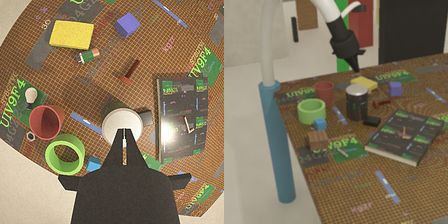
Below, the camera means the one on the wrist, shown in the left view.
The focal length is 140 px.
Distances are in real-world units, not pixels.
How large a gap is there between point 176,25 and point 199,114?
266 mm

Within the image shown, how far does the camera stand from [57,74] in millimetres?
315

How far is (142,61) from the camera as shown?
328 mm

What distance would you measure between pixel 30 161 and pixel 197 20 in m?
1.350

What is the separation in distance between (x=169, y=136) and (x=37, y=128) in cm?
32.9

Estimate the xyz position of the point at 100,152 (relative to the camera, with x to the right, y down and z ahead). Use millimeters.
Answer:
(-30, 107, 363)

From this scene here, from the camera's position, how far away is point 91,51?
0.947 ft

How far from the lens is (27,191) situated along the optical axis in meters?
1.043

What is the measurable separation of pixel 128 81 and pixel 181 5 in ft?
1.010

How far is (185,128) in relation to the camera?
0.354 metres

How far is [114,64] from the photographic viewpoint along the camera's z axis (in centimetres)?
32.4

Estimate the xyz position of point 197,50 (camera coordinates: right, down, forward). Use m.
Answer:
(0.249, -0.183, 0.334)

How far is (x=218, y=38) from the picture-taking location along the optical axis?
33.1 cm

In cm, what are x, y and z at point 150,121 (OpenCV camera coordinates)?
(9.7, 2.5, 34.1)

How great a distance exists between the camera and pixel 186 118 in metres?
0.349

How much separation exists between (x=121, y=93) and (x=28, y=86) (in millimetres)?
241

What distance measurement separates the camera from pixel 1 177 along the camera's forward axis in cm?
99.2
